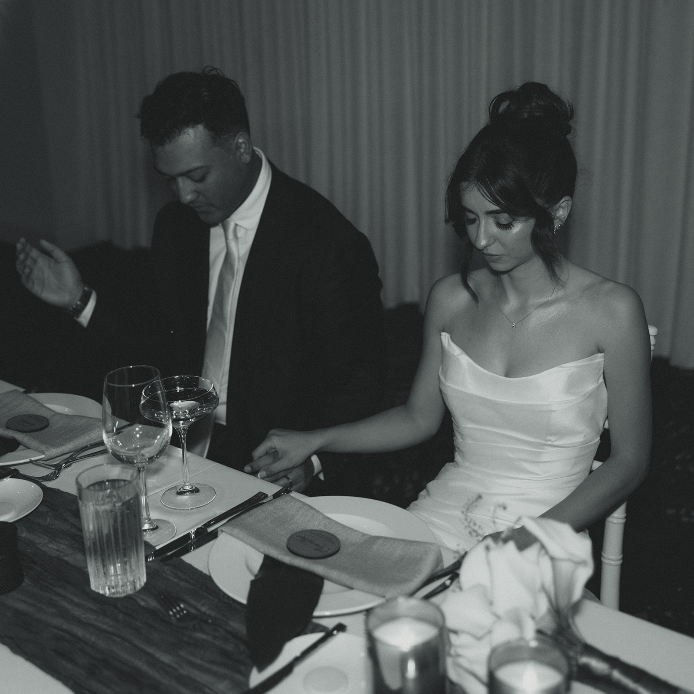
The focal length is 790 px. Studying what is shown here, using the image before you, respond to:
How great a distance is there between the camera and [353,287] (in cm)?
242

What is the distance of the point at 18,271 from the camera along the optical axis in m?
2.29

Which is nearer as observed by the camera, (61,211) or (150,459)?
(150,459)

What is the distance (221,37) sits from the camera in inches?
240

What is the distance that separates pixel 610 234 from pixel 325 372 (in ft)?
9.28

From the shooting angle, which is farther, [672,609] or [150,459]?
[672,609]

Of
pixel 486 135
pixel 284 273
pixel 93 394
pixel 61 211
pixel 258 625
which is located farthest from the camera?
pixel 61 211

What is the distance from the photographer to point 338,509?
138 cm

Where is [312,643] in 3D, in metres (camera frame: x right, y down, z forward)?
(-0.04, 0.37, 0.99)

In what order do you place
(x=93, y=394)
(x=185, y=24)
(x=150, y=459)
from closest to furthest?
(x=150, y=459) < (x=93, y=394) < (x=185, y=24)

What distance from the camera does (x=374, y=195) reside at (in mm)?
5656

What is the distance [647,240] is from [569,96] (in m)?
0.96

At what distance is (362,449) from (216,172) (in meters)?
0.96

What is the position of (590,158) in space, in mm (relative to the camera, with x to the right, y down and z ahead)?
(1398, -1086, 4555)

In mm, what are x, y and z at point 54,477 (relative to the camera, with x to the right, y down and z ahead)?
(-563, 251, 1526)

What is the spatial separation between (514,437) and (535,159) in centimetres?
66

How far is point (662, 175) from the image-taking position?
4410 millimetres

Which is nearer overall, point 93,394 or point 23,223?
point 93,394

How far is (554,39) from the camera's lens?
4527 mm

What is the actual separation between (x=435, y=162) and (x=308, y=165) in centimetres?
109

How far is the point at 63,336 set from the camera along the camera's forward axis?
543cm

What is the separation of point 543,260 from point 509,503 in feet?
1.91

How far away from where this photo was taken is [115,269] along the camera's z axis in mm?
6859
